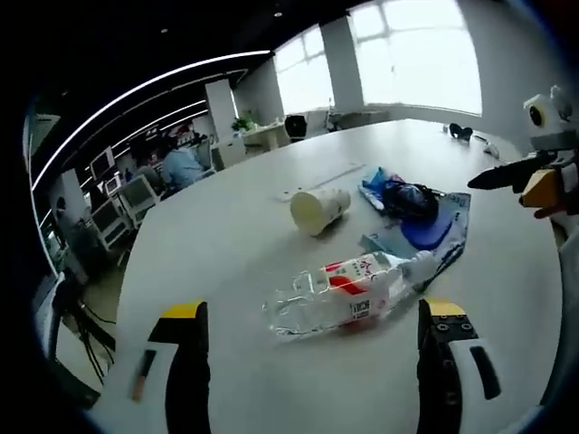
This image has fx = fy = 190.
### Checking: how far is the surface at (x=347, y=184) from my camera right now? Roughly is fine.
It's 43 centimeters away.

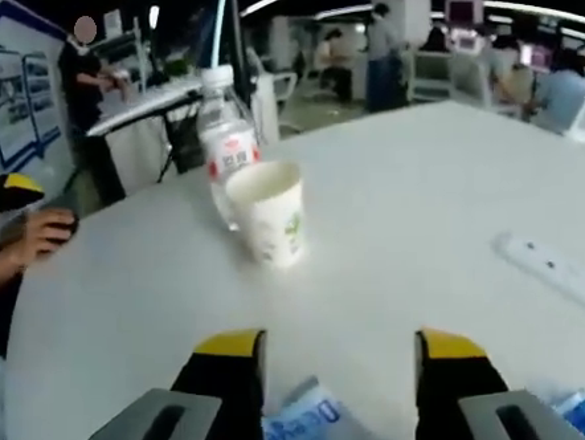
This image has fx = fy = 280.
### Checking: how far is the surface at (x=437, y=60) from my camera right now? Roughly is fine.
It's 191 centimeters away.

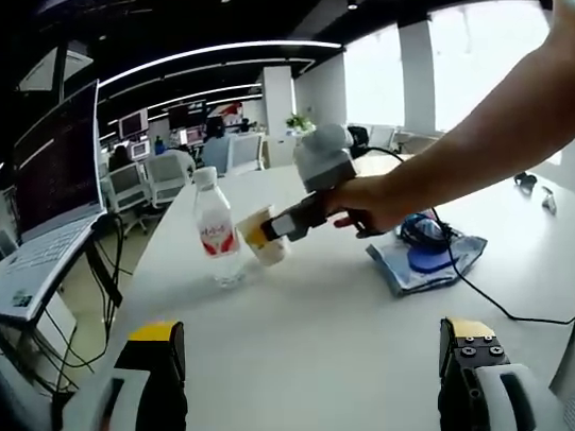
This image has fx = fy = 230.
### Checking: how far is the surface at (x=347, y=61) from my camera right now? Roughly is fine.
It's 385 centimeters away.

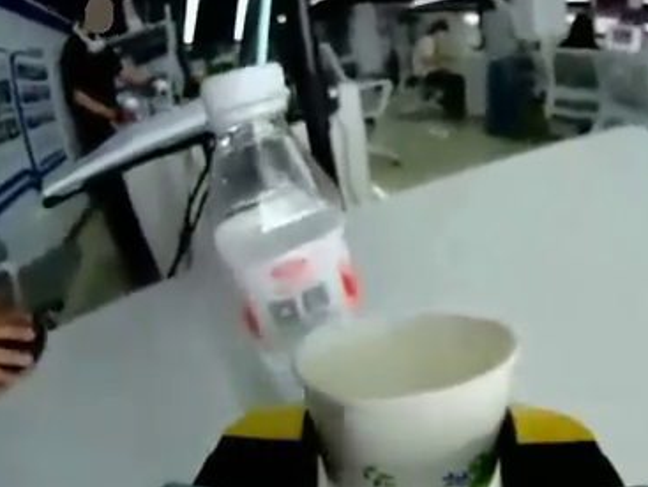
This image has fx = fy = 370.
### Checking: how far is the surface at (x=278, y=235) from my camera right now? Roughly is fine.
It's 14 centimeters away.

